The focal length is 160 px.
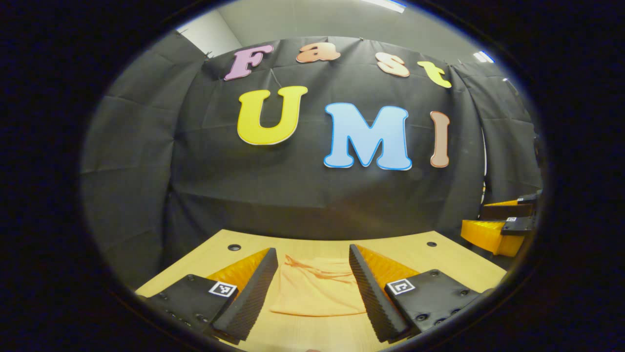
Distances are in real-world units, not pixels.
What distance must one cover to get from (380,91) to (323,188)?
0.634 metres

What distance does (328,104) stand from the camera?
0.651 meters

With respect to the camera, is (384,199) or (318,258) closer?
(318,258)

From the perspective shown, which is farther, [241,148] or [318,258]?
[241,148]

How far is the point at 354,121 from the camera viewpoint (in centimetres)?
62.9

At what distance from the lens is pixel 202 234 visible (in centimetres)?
70.5

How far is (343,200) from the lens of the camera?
659 mm

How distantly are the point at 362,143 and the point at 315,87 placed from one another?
1.333ft

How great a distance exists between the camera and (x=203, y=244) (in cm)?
49.8

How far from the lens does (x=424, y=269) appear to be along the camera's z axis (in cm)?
36.3

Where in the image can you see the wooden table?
[439,254]

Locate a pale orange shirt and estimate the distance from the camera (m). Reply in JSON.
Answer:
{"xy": [317, 288], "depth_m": 0.348}

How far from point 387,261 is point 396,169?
0.646 meters

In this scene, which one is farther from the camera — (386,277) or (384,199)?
(384,199)

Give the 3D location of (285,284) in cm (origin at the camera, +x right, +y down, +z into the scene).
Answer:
(-8.0, 34.6, 35.8)

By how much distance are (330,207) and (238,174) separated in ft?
1.498

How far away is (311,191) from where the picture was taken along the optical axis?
66.7 cm

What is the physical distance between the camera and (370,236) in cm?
67.4

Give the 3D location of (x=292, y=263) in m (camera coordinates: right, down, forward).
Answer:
(-0.070, 0.330, 0.472)
